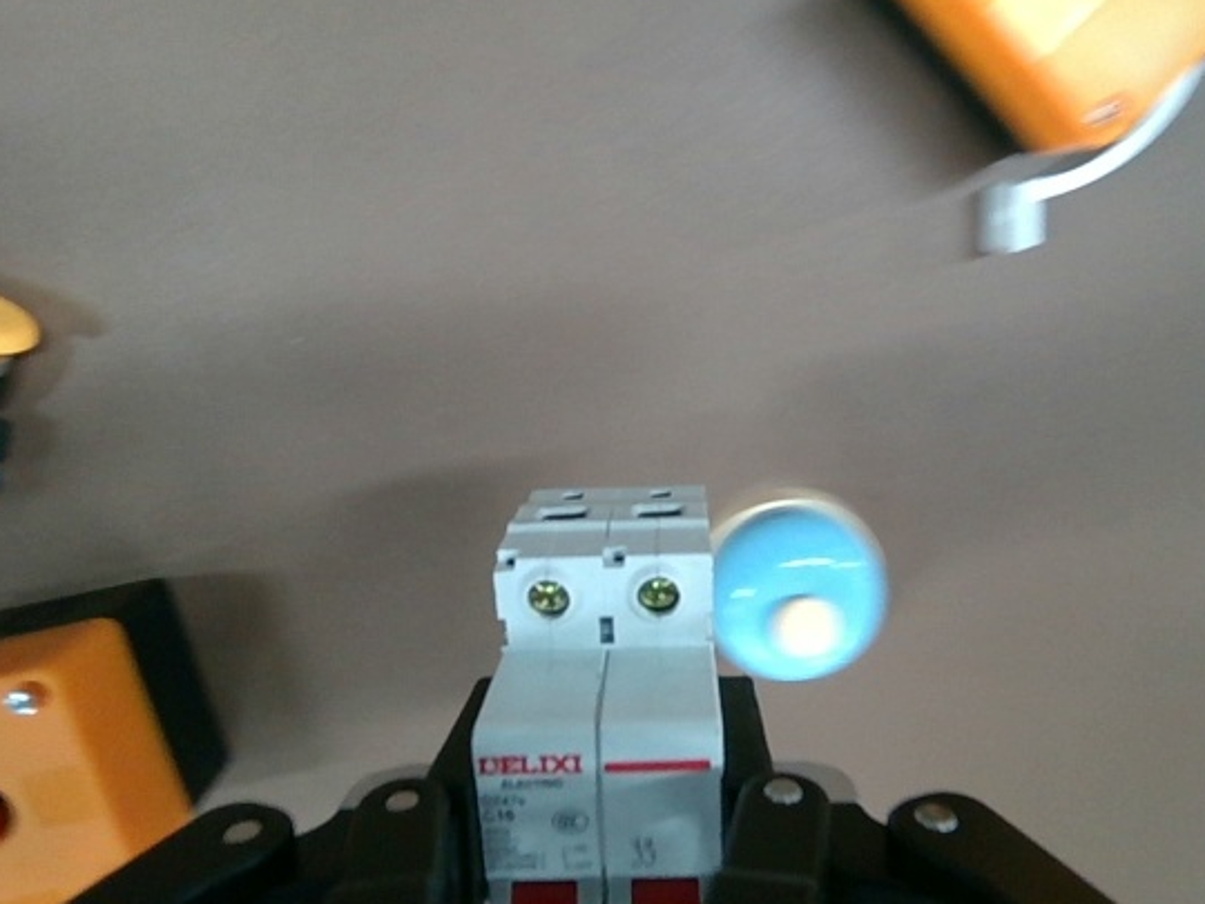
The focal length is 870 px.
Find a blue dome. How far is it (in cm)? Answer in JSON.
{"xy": [797, 588], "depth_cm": 27.0}
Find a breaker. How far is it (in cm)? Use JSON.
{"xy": [603, 697], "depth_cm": 13.0}
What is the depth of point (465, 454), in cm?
29.1
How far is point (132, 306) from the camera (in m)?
0.274
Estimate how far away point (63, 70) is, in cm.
25.8
